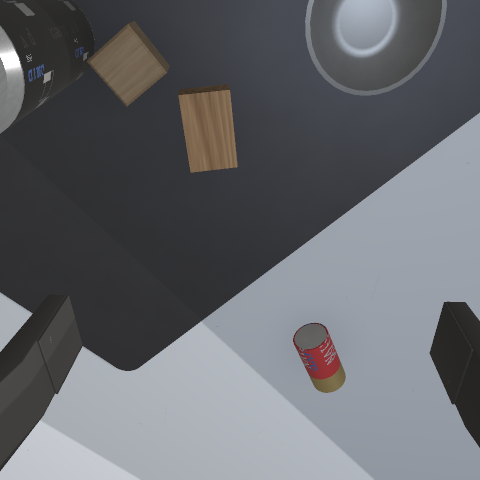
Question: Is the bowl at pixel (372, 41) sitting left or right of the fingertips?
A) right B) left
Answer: A

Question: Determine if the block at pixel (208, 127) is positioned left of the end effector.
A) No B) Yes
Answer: B

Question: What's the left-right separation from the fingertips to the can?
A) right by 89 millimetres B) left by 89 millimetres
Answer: B

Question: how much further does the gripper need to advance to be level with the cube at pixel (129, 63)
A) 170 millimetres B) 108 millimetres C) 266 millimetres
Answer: A

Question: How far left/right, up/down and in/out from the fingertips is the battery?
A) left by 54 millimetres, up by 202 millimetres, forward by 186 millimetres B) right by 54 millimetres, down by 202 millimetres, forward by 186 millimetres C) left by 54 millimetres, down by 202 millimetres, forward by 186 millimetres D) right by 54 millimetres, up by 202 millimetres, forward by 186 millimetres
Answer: B

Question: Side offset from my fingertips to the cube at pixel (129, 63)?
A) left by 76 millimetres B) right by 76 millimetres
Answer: A

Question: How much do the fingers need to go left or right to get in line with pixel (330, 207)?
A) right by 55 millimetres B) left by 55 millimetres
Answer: A

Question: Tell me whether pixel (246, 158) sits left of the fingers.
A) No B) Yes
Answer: B

